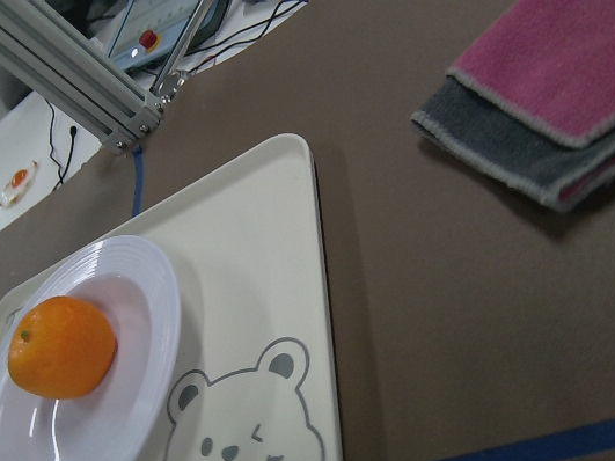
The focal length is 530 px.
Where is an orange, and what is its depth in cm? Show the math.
Location: (63, 346)
Edges: (13, 332), (110, 364)
Apparent span = √((110 - 13)² + (364 - 332)²) = 102 px
True span ≈ 6.5 cm
Depth = focal length × true span / apparent span = 530 × 6.5 / 102 = 33.8 cm
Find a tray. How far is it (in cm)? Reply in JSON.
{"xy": [250, 414], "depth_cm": 28.7}
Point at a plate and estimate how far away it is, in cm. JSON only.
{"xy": [44, 460], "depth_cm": 35.3}
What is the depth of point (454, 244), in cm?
26.6
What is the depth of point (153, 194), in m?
0.436
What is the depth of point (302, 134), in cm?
37.4
